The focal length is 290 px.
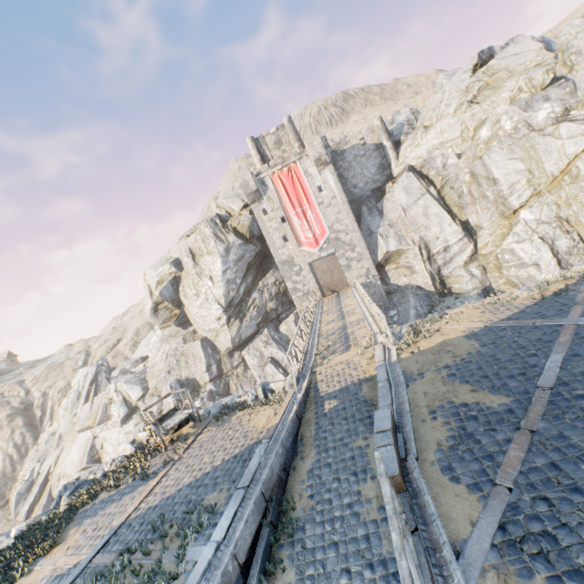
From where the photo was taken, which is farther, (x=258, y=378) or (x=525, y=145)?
(x=258, y=378)

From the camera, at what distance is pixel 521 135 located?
2033 centimetres

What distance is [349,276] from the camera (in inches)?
1176

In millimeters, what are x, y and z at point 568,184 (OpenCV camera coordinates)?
(17030, -6615, 18016)

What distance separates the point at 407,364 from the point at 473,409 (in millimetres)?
3285

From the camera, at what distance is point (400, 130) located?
100 ft

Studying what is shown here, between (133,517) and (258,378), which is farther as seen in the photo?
(258,378)

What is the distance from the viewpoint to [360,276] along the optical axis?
29734mm

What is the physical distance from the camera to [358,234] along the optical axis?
95.5 feet

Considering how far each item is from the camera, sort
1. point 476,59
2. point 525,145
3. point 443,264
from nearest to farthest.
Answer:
point 525,145
point 443,264
point 476,59

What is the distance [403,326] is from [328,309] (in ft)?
37.6

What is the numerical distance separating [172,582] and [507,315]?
11981 mm

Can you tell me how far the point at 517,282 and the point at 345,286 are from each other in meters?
14.2

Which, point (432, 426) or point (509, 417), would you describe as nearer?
point (509, 417)

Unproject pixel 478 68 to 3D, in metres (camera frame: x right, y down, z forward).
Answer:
(17.95, -21.47, 28.09)

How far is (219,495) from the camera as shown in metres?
7.67

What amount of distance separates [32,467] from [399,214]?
48899 mm

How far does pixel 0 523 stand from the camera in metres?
28.8

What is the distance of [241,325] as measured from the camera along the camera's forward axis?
104 ft

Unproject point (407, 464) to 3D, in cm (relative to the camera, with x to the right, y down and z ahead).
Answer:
(239, 356, 604)

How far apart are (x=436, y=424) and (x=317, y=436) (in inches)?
155

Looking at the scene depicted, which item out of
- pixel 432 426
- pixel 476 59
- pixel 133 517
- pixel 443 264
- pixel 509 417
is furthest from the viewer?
pixel 476 59

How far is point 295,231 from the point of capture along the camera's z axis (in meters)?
29.8
